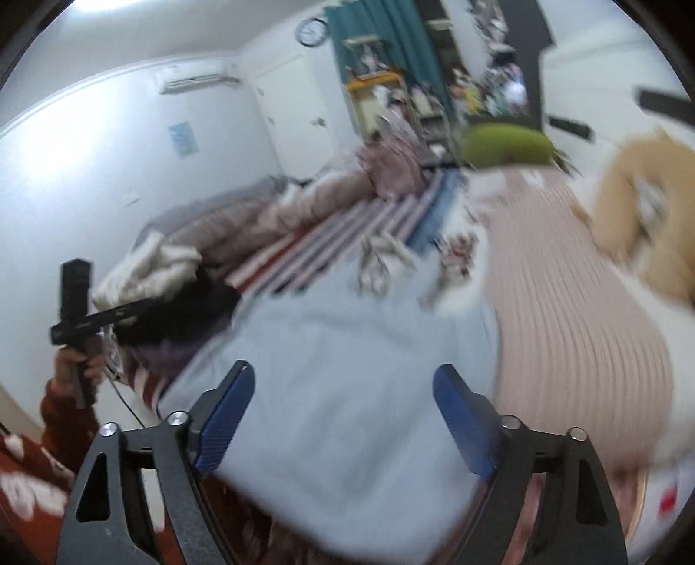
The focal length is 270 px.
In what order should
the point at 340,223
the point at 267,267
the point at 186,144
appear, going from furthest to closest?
the point at 186,144
the point at 340,223
the point at 267,267

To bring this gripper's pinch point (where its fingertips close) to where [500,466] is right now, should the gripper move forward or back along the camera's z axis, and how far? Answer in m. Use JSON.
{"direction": "back", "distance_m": 0.075}

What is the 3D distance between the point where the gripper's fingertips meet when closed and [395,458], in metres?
0.202

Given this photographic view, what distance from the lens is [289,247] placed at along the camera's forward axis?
35.83 inches

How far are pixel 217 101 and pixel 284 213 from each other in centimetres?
292.6

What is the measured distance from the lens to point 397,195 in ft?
3.306

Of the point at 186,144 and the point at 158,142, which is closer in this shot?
the point at 158,142

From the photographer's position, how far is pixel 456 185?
0.980m

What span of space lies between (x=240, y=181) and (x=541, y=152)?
3.252m

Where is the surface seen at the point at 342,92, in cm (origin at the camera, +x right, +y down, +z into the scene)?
(1.2, -243.7, 253.7)

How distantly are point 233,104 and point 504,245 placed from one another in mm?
3733

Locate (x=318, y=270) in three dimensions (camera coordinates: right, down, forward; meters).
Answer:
(-0.062, -0.067, 0.722)

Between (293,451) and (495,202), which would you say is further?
(495,202)

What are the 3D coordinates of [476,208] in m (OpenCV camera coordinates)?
(0.422, -0.273, 0.730)

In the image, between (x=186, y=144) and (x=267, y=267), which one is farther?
(x=186, y=144)

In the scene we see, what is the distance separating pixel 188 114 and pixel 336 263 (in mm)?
3014

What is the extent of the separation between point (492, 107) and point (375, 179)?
843 mm

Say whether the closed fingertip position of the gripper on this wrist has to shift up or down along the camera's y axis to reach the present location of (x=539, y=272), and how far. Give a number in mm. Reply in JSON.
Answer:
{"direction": "up", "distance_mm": 74}

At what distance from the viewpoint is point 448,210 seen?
2.641 feet

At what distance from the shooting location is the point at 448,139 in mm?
2296

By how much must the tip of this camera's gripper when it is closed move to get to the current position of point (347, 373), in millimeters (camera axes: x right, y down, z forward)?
(7, 80, 258)

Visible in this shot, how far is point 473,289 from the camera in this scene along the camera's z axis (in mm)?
443

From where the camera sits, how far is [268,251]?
93.8 cm

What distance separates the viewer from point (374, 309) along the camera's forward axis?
0.503 metres

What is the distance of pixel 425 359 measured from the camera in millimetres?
362

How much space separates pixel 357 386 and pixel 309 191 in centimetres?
87.9

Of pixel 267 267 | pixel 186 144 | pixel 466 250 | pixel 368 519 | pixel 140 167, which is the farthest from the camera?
pixel 186 144
